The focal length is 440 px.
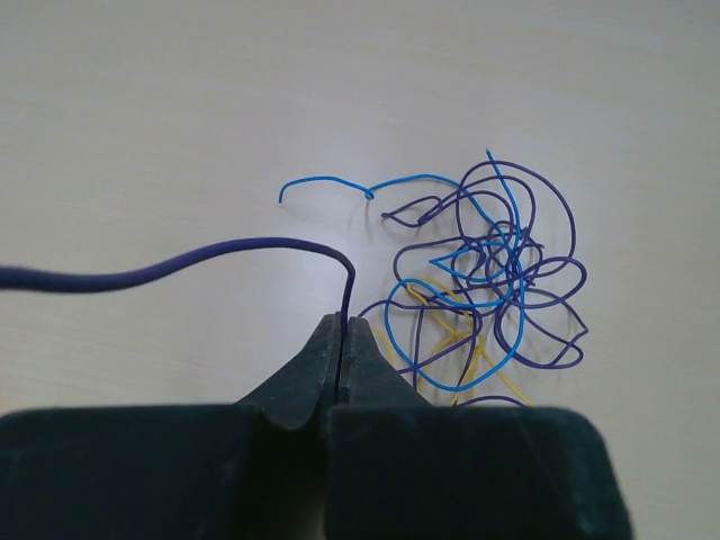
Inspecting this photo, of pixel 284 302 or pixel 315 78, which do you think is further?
pixel 315 78

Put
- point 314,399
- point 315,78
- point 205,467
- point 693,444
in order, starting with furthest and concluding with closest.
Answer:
point 315,78, point 693,444, point 314,399, point 205,467

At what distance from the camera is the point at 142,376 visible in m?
0.229

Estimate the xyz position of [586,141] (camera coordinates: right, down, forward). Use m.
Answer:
(0.141, -0.085, 0.275)

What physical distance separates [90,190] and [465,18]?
0.263 m

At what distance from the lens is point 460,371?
9.30 inches

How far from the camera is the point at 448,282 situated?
0.816 feet

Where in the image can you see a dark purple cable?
[223, 248]

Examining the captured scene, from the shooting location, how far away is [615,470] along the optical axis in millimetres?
226

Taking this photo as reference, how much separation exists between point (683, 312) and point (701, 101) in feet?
0.476

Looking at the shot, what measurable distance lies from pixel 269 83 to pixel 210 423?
0.281 m

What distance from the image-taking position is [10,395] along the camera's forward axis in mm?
223

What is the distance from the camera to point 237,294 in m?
0.242

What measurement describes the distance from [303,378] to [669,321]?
244mm

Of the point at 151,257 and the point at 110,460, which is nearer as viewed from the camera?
the point at 110,460

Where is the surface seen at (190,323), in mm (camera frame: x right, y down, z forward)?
(-93, 25, 236)

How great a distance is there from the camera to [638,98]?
0.285 meters

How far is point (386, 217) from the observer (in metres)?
0.256
